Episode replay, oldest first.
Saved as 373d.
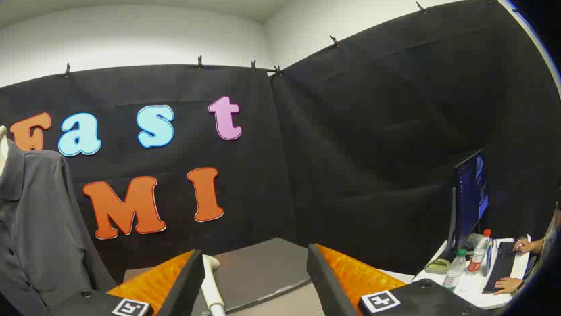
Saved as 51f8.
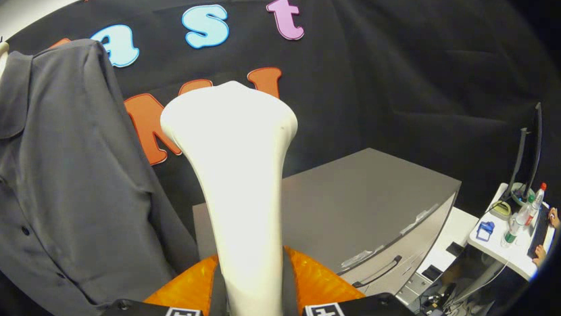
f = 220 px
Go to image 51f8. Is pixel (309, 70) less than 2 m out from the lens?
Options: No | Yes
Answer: Yes
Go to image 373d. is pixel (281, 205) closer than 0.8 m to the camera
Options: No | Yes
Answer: No
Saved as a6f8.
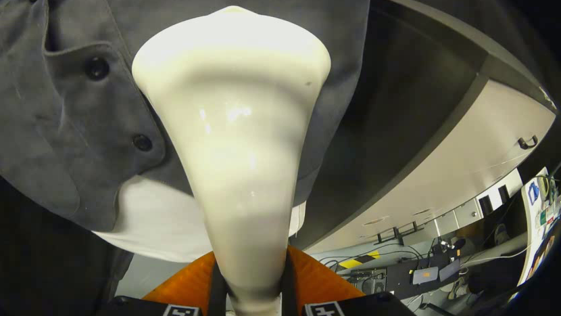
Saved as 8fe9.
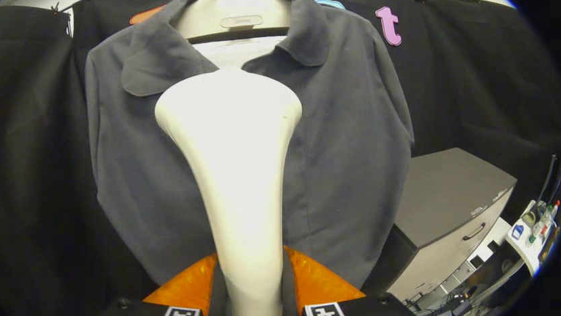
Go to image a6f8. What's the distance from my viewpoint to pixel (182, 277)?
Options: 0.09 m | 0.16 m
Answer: 0.09 m
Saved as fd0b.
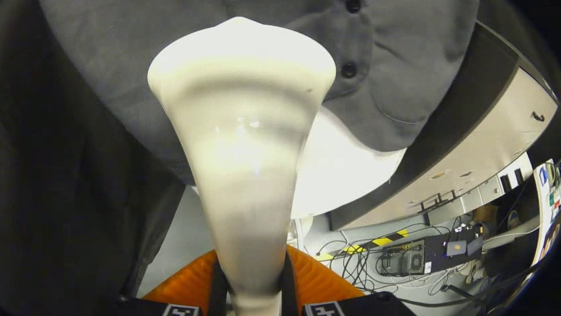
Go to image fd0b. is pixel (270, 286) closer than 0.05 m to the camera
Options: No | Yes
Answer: No
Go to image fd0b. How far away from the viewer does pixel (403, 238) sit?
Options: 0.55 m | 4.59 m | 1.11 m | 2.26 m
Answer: 1.11 m
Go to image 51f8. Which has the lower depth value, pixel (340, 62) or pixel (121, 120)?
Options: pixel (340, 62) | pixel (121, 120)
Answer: pixel (121, 120)
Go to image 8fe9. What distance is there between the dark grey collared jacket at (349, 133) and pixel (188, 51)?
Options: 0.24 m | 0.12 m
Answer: 0.24 m
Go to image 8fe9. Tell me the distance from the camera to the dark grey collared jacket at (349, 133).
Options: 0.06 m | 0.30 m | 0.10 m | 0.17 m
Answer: 0.30 m
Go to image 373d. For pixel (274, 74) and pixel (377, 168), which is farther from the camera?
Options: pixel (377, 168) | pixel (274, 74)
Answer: pixel (274, 74)
